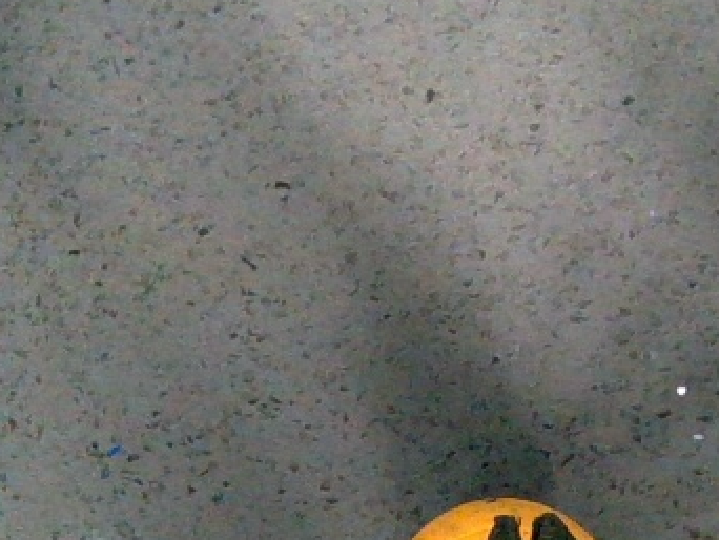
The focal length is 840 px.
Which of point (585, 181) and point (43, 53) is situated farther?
point (43, 53)

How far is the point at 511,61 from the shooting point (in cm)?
23.9

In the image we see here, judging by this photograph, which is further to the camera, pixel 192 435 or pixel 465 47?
pixel 465 47

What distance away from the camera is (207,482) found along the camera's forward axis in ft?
0.674

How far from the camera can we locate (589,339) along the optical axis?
0.207m

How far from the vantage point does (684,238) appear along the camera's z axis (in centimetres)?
21.4

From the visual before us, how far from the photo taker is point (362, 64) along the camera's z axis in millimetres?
244

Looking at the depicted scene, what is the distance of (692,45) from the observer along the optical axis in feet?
0.769

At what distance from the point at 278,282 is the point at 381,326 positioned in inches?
1.17

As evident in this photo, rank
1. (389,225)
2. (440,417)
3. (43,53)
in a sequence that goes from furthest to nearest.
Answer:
(43,53)
(389,225)
(440,417)

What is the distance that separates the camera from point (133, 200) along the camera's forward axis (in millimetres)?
236

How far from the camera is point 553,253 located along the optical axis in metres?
0.217

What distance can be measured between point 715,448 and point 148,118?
175 mm

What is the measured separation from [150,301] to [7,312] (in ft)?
0.122

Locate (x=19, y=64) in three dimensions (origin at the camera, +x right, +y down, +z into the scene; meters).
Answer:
(-0.095, -0.058, 0.256)

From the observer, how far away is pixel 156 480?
0.207 m

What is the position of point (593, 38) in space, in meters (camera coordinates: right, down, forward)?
(0.067, -0.066, 0.239)

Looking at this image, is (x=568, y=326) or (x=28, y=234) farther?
(x=28, y=234)

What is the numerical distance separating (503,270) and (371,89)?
0.214ft

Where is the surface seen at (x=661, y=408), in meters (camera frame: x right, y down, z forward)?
(0.074, 0.034, 0.198)

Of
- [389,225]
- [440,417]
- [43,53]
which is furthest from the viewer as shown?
[43,53]

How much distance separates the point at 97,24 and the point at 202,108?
0.043 meters

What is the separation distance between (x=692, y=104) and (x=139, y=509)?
180 mm
